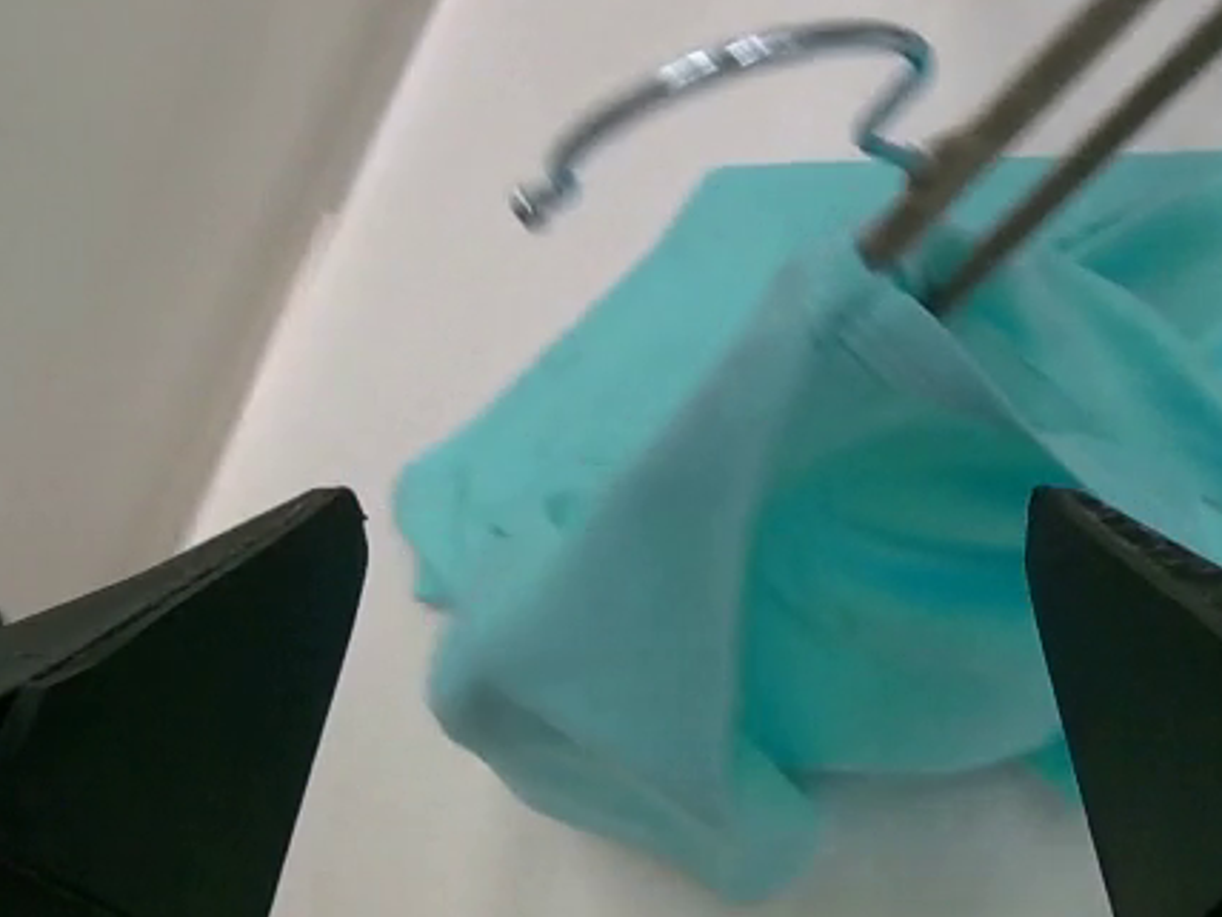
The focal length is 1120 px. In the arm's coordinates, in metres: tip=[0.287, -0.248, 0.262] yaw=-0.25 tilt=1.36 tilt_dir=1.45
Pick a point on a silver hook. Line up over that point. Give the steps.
Silver hook: at (706, 67)
Spot straight below the gripper: (1109, 735)
Error right in the picture ≈ -0.133 m
Error up in the picture ≈ 0.304 m
Picture right, in the arm's axes = (cos(yaw), sin(yaw)) = (cos(-0.25), sin(-0.25)) = (0.969, -0.247)
Picture up, in the arm's axes = (-sin(yaw), cos(yaw)) = (0.247, 0.969)
Move = error right * picture right + error up * picture up = -0.133 * (0.969, -0.247) + 0.304 * (0.247, 0.969) = (-0.054, 0.327) m
Goal = tip + move = (0.287, -0.248) + (-0.054, 0.327) = (0.233, 0.079) m
Distance to move = sqrt((-0.054)^2 + 0.327^2) = 0.331 m
Already lined up (within 0.02 m)? 0.331 >= 0.02, so no
